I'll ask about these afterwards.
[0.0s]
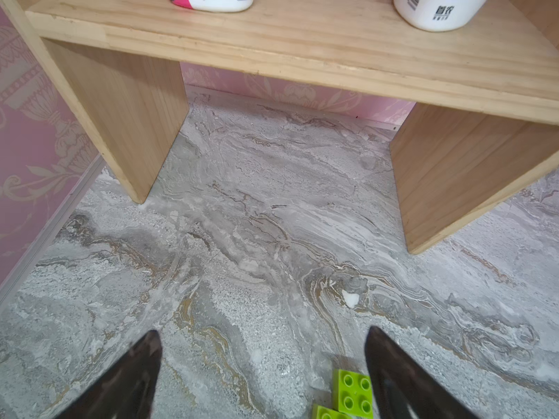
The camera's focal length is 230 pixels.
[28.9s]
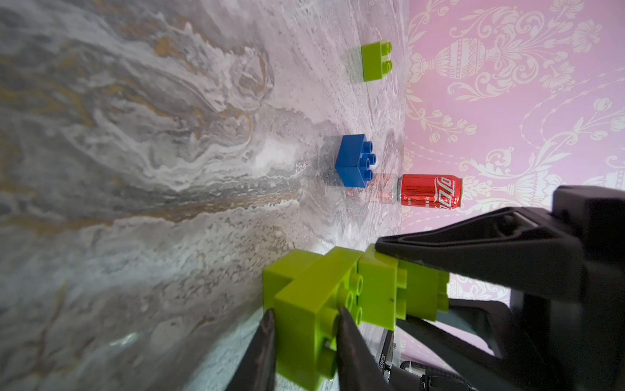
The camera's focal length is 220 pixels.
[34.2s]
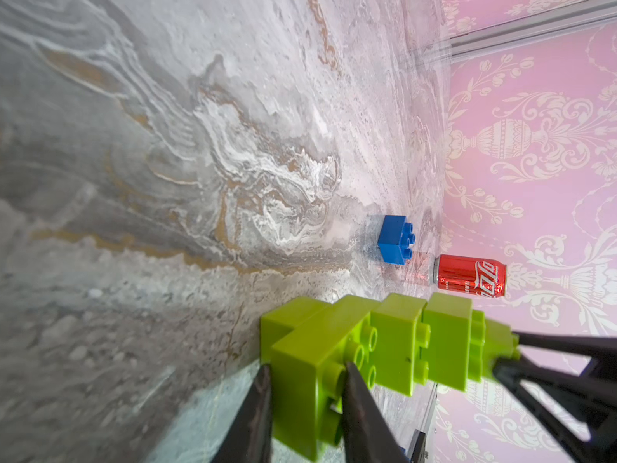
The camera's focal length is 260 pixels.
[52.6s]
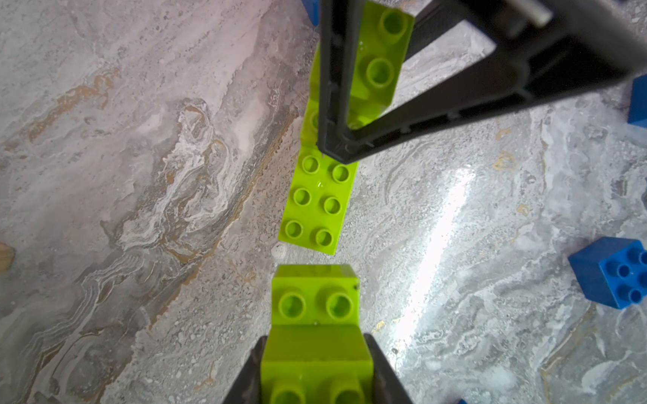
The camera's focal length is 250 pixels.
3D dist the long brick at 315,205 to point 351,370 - 0.074 m
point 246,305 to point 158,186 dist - 0.094 m
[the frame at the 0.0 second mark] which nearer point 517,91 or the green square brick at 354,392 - point 517,91
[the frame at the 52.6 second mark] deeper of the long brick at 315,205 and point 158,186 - point 158,186
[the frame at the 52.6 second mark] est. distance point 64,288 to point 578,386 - 0.355 m
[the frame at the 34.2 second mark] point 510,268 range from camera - 0.585 m
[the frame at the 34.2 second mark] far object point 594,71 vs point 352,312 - point 594,71
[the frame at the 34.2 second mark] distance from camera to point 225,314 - 0.100 m
